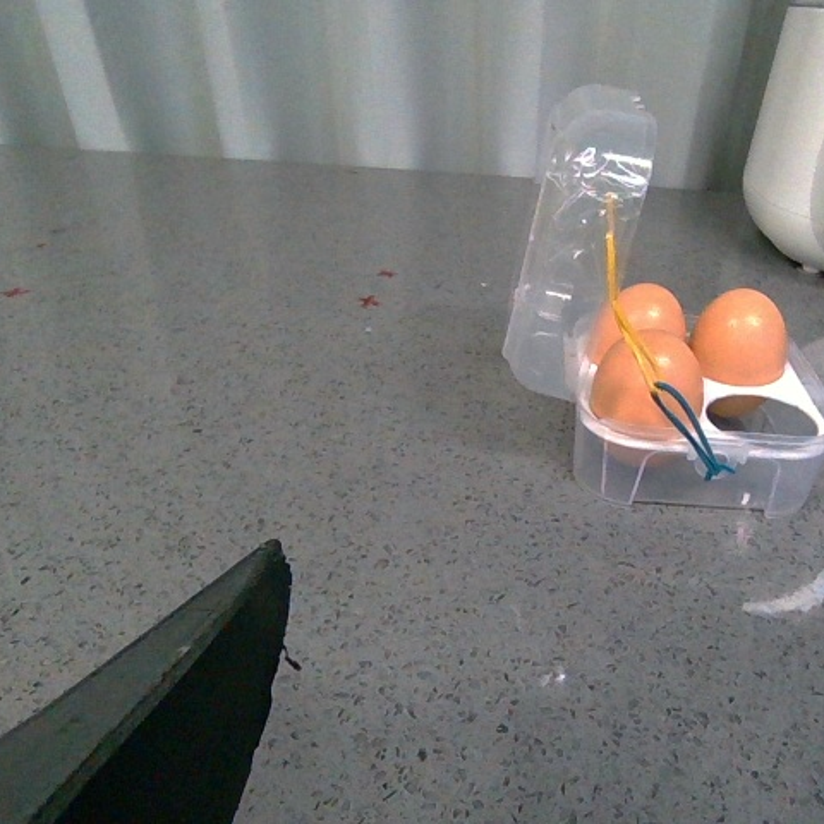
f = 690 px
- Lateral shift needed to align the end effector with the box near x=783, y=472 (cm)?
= 9.8 to the right
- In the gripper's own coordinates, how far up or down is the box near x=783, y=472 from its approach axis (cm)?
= 7.9 down
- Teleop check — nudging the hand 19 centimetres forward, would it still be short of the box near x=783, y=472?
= Nope
